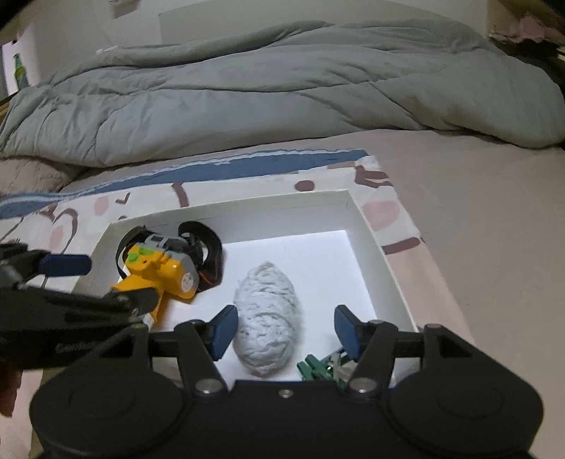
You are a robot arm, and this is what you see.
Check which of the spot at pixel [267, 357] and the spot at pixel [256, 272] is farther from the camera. The spot at pixel [256, 272].
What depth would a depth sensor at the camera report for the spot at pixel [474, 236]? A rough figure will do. About 28 centimetres.
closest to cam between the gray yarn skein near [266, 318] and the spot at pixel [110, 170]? The gray yarn skein near [266, 318].
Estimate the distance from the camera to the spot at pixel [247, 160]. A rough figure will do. About 41 centimetres.
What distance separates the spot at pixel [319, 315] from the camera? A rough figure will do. About 21 centimetres.
